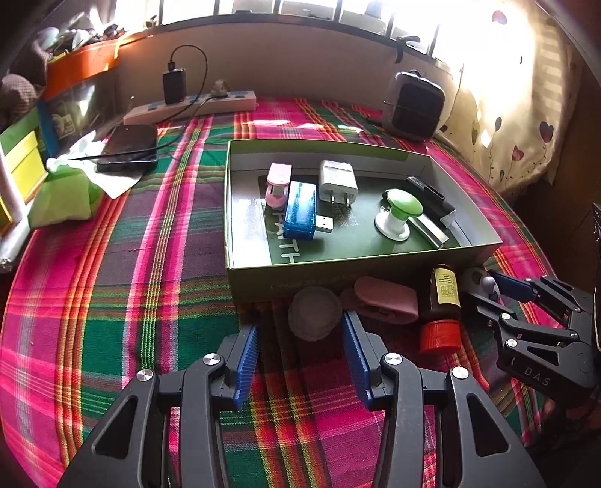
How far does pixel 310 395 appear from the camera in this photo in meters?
0.106

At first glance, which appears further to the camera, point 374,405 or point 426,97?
point 426,97

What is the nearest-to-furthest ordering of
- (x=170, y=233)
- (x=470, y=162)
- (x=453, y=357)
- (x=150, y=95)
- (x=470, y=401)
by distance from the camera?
(x=470, y=401), (x=453, y=357), (x=170, y=233), (x=150, y=95), (x=470, y=162)

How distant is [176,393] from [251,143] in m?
0.204

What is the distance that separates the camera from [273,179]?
0.170 m

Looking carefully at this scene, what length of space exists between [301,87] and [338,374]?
1.911 feet

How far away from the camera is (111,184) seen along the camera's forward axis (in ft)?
0.512

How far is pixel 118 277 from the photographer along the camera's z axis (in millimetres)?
129

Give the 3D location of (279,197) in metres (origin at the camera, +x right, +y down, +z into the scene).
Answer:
(-0.016, -0.045, 0.176)

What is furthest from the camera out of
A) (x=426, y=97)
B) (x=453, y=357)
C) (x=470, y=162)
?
(x=470, y=162)

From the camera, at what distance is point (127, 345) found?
0.338 feet

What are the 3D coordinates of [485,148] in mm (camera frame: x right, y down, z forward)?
(516, -296, 438)

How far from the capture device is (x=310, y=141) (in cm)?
20.8

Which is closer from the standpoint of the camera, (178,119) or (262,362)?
(262,362)

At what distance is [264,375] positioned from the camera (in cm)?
11.0

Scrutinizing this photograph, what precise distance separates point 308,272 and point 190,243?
94 mm

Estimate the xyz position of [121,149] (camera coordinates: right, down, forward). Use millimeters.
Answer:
(-214, -126, 193)

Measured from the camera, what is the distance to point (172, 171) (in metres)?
0.210

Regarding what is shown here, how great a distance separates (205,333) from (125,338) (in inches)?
2.16

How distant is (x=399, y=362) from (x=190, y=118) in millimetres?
429

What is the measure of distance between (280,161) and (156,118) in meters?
0.290

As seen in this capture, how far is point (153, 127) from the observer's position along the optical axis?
27.2cm
